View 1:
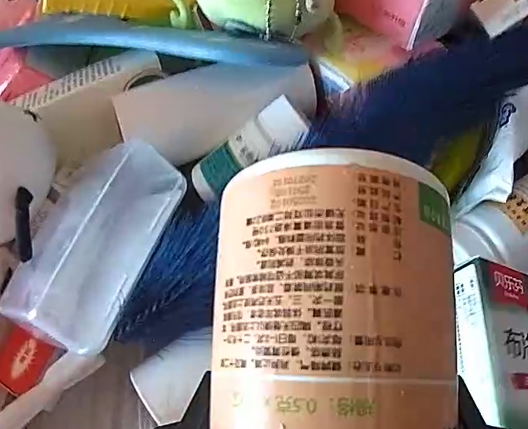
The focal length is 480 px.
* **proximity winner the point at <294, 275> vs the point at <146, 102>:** the point at <294, 275>
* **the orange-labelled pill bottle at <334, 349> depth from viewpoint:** 7.9 cm
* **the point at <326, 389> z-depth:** 7.7 cm
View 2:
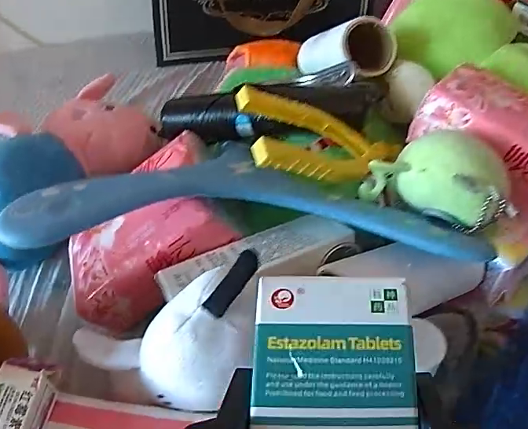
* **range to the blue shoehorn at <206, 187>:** 25.5 cm
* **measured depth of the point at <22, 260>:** 32.1 cm
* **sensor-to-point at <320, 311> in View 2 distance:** 10.4 cm
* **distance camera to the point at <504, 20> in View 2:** 35.0 cm
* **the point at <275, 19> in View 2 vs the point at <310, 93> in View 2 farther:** the point at <275, 19> in View 2
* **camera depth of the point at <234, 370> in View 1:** 8.6 cm
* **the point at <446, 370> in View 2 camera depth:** 24.3 cm
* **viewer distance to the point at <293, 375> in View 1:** 7.9 cm
